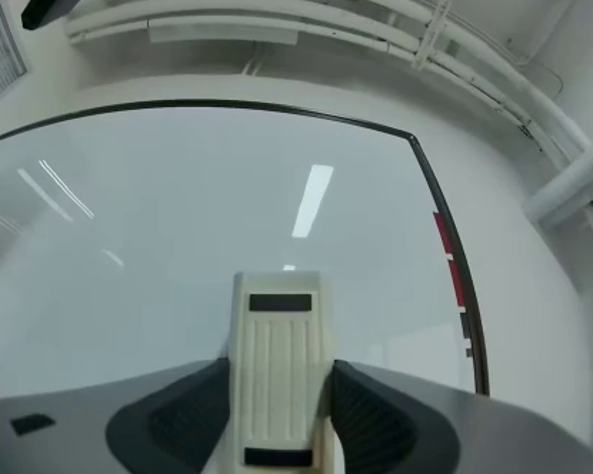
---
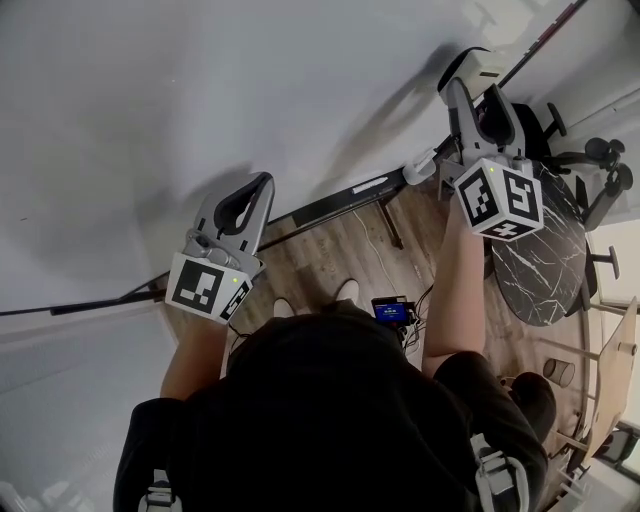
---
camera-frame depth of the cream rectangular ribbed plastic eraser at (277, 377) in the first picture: 9.0 centimeters
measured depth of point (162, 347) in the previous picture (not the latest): 13.6 centimeters
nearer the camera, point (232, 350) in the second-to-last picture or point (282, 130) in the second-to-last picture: Point (232, 350) in the second-to-last picture
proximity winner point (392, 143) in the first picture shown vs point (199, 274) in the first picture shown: Point (199, 274) in the first picture shown
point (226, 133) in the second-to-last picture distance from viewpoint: 26.4 centimeters
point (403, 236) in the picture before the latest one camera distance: 22.8 centimeters
